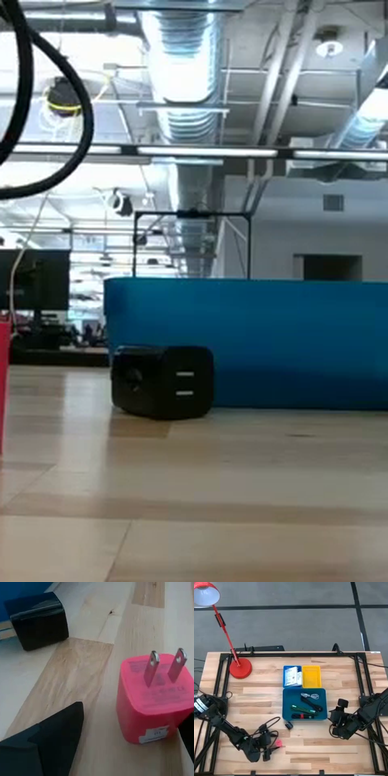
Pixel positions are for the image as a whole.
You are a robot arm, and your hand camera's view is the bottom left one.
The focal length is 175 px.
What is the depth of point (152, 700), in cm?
7.2
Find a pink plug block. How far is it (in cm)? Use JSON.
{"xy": [157, 698], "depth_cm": 7.3}
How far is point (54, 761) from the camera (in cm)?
6.8
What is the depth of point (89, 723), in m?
0.10
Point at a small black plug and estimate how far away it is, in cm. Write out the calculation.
Pixel: (38, 621)
Edges: (21, 597), (33, 649)
Span in pixels = √((33 - 21)² + (649 - 597)²) = 53 px
Real span ≈ 4.0 cm
Distance = focal length × real span / span in pixels = 175 × 4.0 / 53 = 13.2 cm
